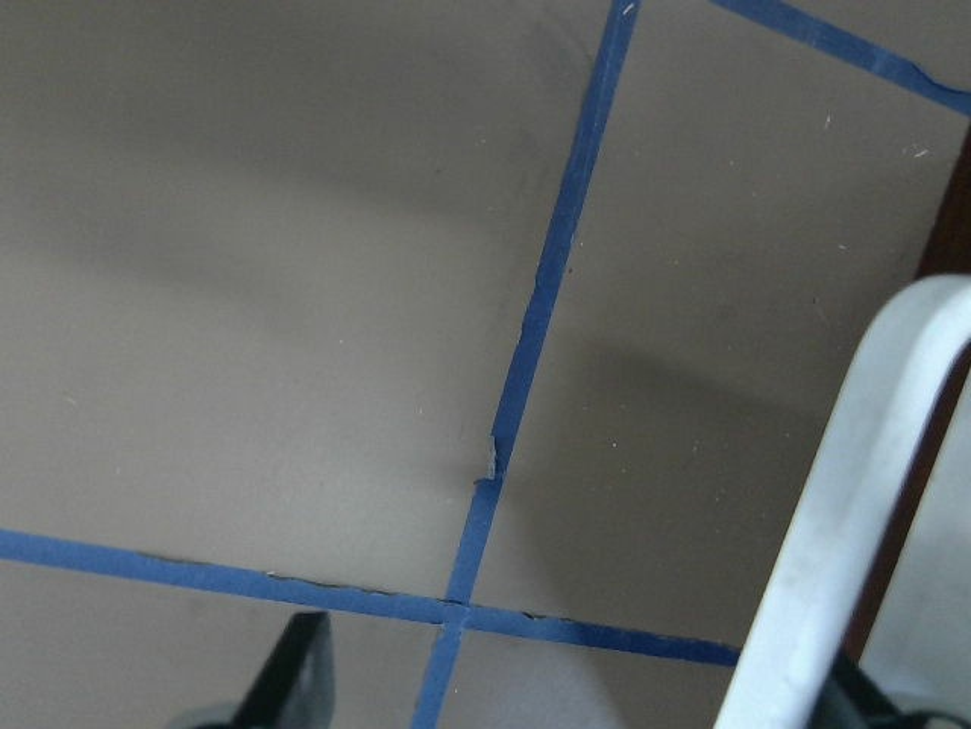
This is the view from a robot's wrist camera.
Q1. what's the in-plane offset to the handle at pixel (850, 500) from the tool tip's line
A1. Right 0.066 metres, up 0.030 metres

